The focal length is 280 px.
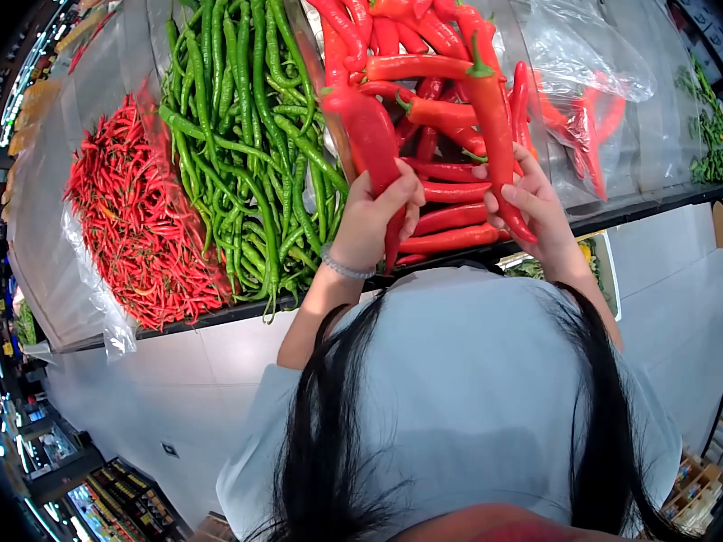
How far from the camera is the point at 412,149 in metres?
0.393

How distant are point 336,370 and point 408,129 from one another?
1.099 ft

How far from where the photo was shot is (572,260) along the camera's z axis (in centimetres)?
24.1

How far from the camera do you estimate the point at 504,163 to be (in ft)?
0.725

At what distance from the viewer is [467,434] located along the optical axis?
13.9 cm

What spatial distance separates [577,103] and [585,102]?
0.015 metres

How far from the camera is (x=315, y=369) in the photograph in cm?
20.7

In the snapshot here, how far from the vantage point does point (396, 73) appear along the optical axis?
28.9cm

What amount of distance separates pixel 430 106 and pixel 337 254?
21.8 cm

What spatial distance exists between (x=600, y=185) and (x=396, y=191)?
391 millimetres

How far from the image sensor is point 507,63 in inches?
11.37

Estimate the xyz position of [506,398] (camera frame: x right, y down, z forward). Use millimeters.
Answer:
(93, 83, 148)

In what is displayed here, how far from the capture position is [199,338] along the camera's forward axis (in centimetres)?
172.1

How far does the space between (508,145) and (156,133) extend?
0.548 meters

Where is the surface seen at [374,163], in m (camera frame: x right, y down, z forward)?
(0.011, -0.091, 0.222)

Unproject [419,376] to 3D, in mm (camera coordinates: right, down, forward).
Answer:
(40, 74, 182)

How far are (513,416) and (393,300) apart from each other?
0.142 metres

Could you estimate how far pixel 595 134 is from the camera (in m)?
0.274
